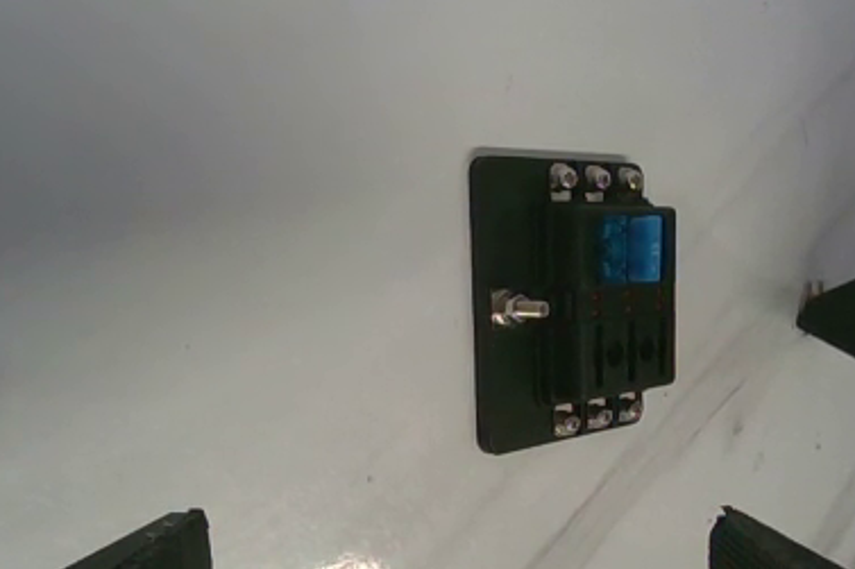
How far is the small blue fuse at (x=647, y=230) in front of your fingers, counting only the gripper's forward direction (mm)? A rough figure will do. 123 mm
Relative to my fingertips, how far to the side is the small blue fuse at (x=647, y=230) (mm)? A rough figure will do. 61 mm to the right
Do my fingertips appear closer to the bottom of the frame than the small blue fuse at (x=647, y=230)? yes
